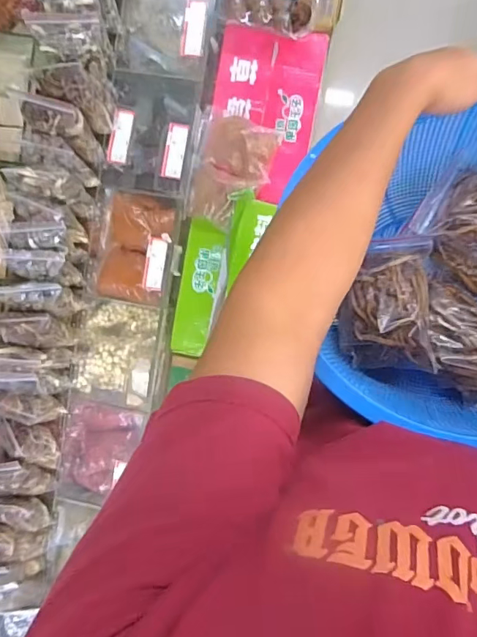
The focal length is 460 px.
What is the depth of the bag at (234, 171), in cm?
85.0
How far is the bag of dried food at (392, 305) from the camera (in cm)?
49.4
